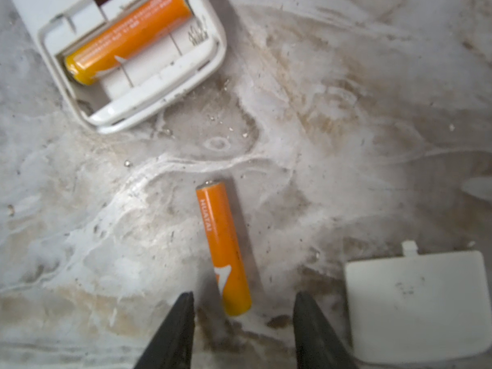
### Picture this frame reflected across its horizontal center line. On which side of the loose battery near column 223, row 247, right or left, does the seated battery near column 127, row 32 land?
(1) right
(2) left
(2)

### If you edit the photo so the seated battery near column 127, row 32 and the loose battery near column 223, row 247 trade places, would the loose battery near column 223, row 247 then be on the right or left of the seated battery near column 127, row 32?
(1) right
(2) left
(2)

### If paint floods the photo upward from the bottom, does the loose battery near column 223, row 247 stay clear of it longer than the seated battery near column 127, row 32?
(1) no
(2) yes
(1)

